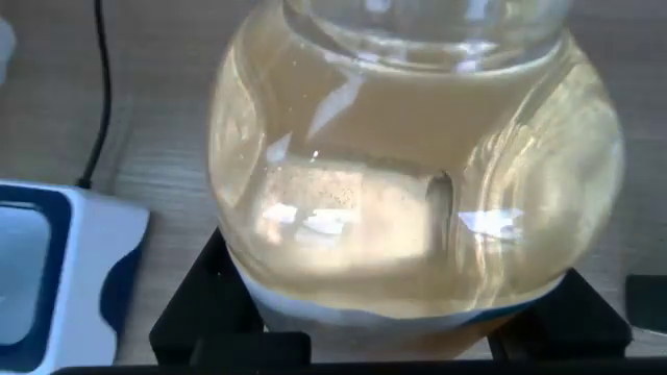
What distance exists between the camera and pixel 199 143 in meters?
0.259

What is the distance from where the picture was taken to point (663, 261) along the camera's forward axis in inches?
9.17

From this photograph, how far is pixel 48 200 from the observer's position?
0.650 ft

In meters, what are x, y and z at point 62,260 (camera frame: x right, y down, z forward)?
(-0.158, 0.043, 0.195)

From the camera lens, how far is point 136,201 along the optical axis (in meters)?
0.251

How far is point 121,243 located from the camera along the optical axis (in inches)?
8.85

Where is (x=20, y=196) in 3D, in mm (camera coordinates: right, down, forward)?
(-183, 6, 197)

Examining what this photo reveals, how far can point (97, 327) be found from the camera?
21.3cm

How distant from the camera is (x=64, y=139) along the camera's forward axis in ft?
0.860

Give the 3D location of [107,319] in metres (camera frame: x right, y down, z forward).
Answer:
(-0.148, 0.087, 0.220)

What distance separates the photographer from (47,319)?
189 mm

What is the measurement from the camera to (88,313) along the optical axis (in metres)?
0.206
